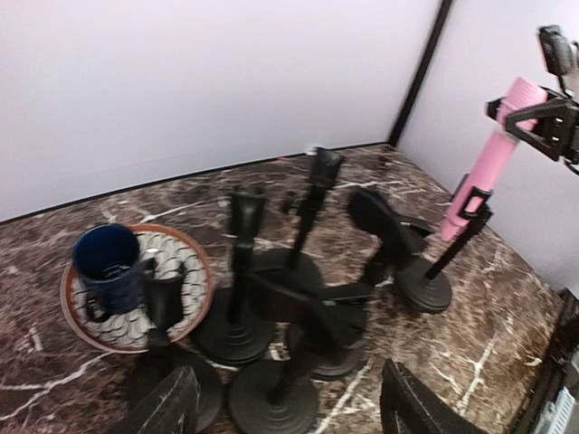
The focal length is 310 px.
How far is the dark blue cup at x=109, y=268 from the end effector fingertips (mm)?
Approx. 362mm
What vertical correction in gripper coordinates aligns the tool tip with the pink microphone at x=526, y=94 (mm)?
Up 109mm
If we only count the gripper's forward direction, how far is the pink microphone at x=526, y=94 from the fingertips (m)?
Approx. 0.205m
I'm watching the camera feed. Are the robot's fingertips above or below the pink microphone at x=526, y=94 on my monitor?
Below
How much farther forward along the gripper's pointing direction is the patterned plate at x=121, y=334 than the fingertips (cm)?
Approx. 18.0cm
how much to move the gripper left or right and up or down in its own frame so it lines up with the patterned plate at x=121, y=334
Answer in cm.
Left 20.1cm, down 17.7cm
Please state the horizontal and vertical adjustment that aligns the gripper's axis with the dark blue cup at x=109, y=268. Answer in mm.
Left 234mm, down 125mm
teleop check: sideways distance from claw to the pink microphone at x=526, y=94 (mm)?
Right 249mm
